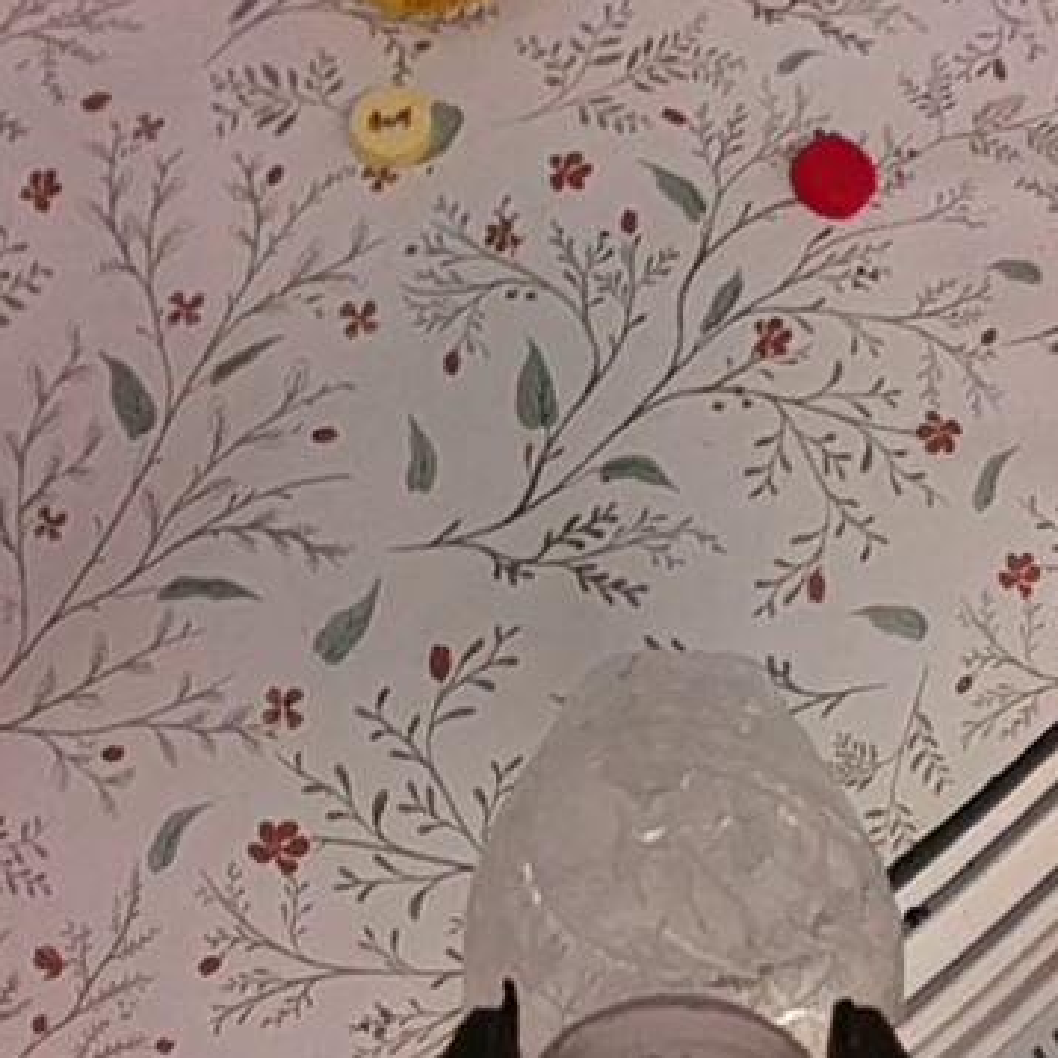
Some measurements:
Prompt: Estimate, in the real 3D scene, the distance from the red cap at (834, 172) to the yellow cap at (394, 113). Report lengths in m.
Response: About 0.165 m

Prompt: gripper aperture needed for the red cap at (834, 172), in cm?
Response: About 3.2 cm

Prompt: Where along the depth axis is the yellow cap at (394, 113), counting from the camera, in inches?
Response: About 12.8 in

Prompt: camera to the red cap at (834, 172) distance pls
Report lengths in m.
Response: About 0.363 m

